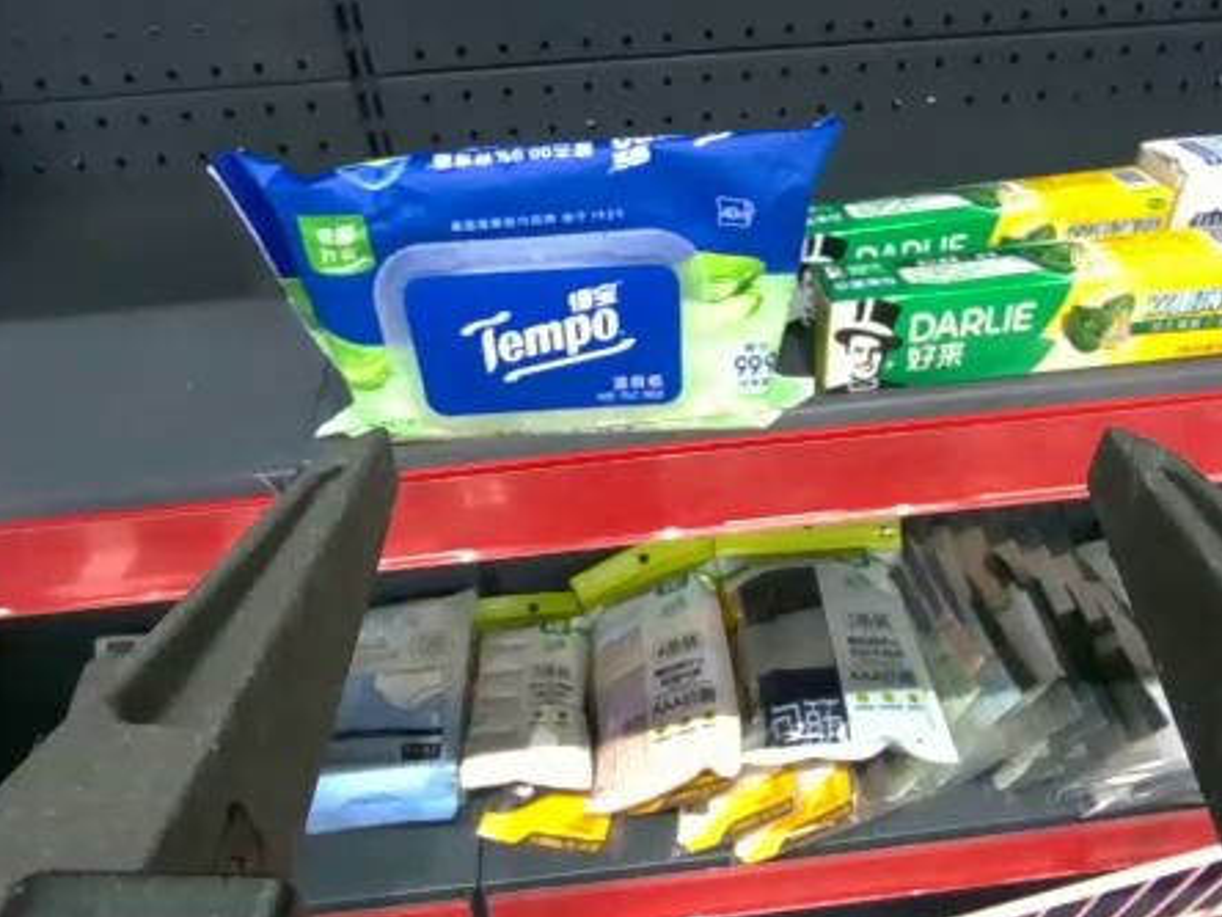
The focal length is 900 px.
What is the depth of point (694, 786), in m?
0.70
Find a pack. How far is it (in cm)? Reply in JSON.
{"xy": [540, 287], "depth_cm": 32.7}
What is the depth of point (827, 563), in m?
0.75
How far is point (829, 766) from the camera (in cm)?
70.7
